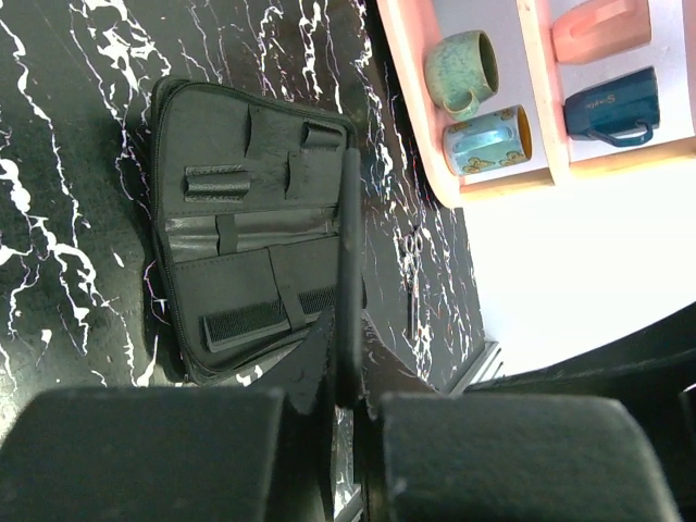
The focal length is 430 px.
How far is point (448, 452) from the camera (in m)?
0.031
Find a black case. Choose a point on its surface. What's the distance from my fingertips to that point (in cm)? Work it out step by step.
Where the fingertips would meet: pixel (344, 320), depth ≈ 14.9 cm
Black case: pixel (247, 165), depth ≈ 33.4 cm
Forward = object depth − fingertip depth = 33.4 − 14.9 = 18.5 cm
Right of the fingertips ≈ -7.9 cm
Down from the fingertips ≈ -9.7 cm
Straight-line distance = √(forward² + right² + down²) = √(18.5² + (-7.9)² + (-9.7)²) = 22.3 cm
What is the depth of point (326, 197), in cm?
42.6
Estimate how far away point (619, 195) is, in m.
0.717
